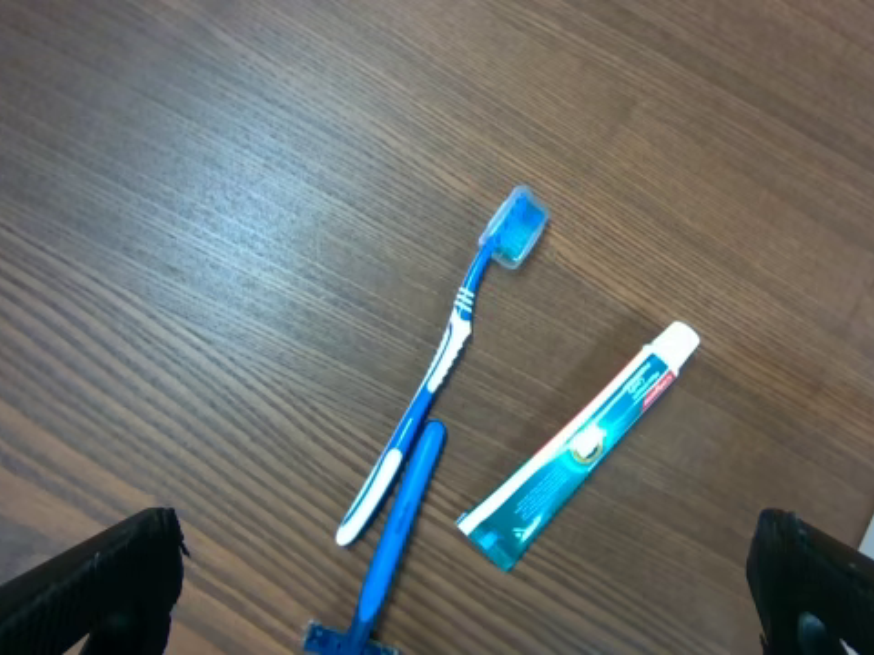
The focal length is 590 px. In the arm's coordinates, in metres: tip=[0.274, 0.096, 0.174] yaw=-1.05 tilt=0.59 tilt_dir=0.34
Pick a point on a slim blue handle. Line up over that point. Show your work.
Slim blue handle: at (392, 543)
Spot straight below the gripper: (418, 450)
Gap right in the picture ≈ -0.010 m
Gap up in the picture ≈ -0.040 m
Picture right, in the arm's axes = (cos(yaw), sin(yaw)) = (cos(-1.05), sin(-1.05)) = (0.498, -0.867)
Picture up, in the arm's axes = (-sin(yaw), cos(yaw)) = (0.867, 0.498)
Move = gap right × picture right + gap up × picture up = -0.010 × (0.498, -0.867) + (-0.040) × (0.867, 0.498) = (-0.040, -0.011) m
Goal = tip + move = (0.274, 0.096) + (-0.040, -0.011) = (0.234, 0.085) m
Length of the move = √((-0.040)² + (-0.011)²) = 0.041 m
Lined up to begin with (within 0.02 m)? 0.041 ≥ 0.02, so no
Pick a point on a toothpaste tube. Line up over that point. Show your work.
Toothpaste tube: at (507, 521)
Spot straight below the gripper: (418, 450)
Gap right in the picture ≈ 0.042 m
Gap up in the picture ≈ -0.032 m
Picture right, in the arm's axes = (cos(yaw), sin(yaw)) = (cos(-1.05), sin(-1.05)) = (0.498, -0.867)
Picture up, in the arm's axes = (-sin(yaw), cos(yaw)) = (0.867, 0.498)
Move = gap right × picture right + gap up × picture up = 0.042 × (0.498, -0.867) + (-0.032) × (0.867, 0.498) = (-0.007, -0.052) m
Goal = tip + move = (0.274, 0.096) + (-0.007, -0.052) = (0.267, 0.044) m
Length of the move = √((-0.007)² + (-0.052)²) = 0.052 m
Lined up to begin with (within 0.02 m)? 0.052 ≥ 0.02, so no
